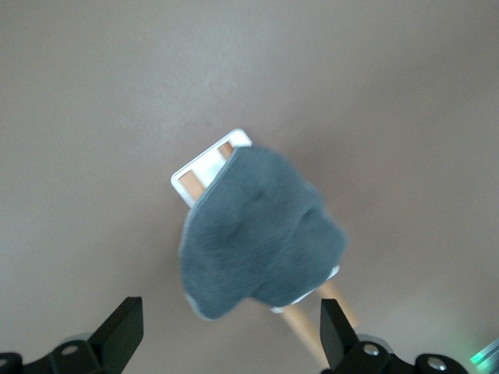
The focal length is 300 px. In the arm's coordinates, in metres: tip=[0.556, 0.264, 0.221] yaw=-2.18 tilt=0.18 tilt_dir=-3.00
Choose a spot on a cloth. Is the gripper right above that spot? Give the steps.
Cloth: pixel (257, 234)
Where the gripper would land: (225, 236)
Error right in the picture ≈ 0.029 m
Error up in the picture ≈ -0.001 m
Picture right, in the arm's axes = (cos(yaw), sin(yaw)) = (cos(-2.18), sin(-2.18)) = (-0.572, -0.820)
Picture up, in the arm's axes = (-sin(yaw), cos(yaw)) = (0.820, -0.572)
Move = error right × picture right + error up × picture up = 0.029 × (-0.572, -0.820) + (-0.001) × (0.820, -0.572) = (-0.017, -0.023) m
Goal = tip + move = (0.556, 0.264) + (-0.017, -0.023) = (0.539, 0.241) m
Distance to move = √((-0.017)² + (-0.023)²) = 0.029 m
Lined up (within 0.02 m)? 0.029 ≥ 0.02, so no
